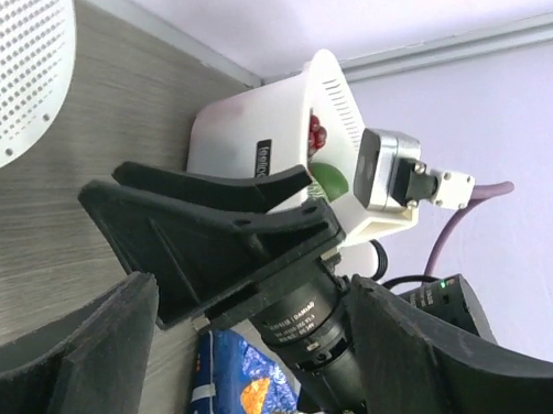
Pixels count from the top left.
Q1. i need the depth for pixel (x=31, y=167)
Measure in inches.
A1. 11.0 inches

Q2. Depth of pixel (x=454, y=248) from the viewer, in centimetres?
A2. 64.6 centimetres

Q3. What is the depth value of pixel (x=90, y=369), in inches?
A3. 3.5 inches

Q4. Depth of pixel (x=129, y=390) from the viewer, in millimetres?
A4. 115 millimetres

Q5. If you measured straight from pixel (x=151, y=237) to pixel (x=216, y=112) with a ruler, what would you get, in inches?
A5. 10.4 inches

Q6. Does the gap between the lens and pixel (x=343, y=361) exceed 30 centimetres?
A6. No

